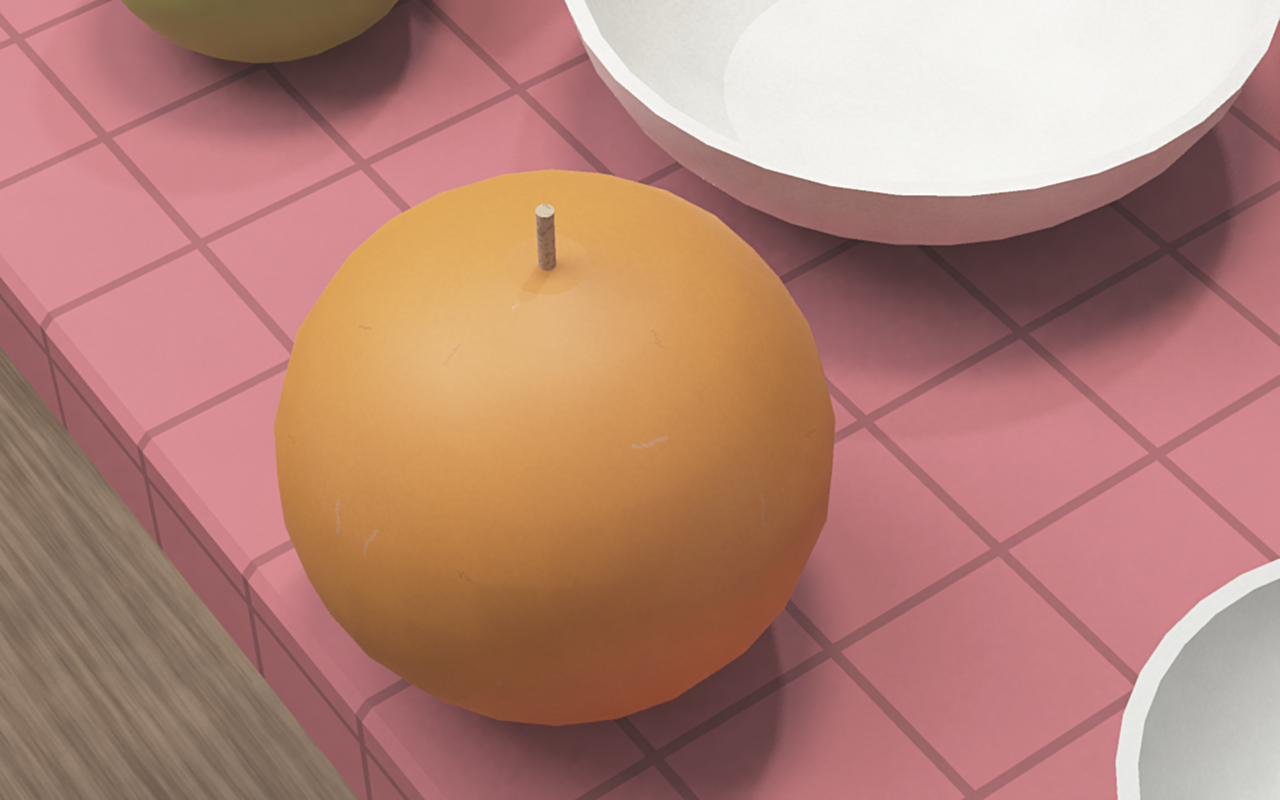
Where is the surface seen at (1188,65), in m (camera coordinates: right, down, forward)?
(0.096, -0.059, 0.513)

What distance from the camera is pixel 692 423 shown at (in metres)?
0.391

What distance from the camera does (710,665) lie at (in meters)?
0.413

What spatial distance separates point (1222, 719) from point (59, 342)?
0.204m

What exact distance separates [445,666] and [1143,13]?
0.664 feet

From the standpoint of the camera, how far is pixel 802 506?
40.7 centimetres

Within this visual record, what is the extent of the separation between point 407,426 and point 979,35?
0.187 m

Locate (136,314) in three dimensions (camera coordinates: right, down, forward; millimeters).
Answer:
(-86, -15, 497)

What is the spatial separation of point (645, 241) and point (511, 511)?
4.4 cm

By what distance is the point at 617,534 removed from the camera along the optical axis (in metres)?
0.389

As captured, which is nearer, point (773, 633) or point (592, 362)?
point (592, 362)

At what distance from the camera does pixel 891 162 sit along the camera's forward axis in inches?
20.25

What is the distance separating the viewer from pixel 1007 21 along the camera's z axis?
0.539 meters

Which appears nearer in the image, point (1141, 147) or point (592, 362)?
point (592, 362)

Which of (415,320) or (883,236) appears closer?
(415,320)

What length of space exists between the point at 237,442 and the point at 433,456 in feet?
0.315

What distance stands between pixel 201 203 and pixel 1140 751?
0.202 m

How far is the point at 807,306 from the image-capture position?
49.7cm

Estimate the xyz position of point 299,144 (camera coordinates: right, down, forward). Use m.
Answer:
(-0.061, -0.046, 0.525)

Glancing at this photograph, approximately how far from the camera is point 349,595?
1.329ft

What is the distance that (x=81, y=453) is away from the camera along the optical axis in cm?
166.2
